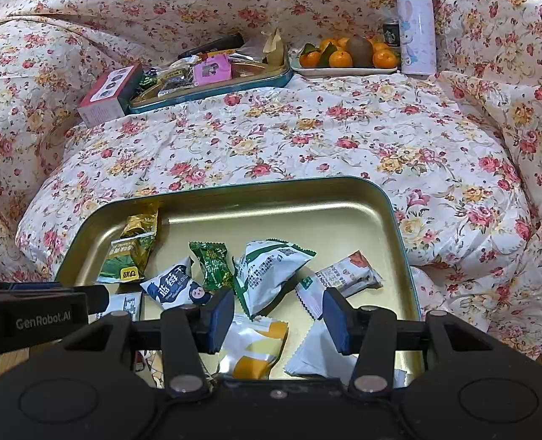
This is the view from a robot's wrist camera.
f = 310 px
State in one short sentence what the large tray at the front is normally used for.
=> It is normally used for holding or carrying items.
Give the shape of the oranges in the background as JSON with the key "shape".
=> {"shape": "round"}
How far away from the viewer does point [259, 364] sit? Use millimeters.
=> roughly 200 millimetres
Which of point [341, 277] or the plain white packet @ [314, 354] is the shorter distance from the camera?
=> the plain white packet @ [314, 354]
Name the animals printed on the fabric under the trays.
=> No animals; it's printed with flowers.
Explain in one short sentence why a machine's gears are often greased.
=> Grease reduces friction and wear between the gear teeth.
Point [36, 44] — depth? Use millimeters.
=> roughly 437 millimetres
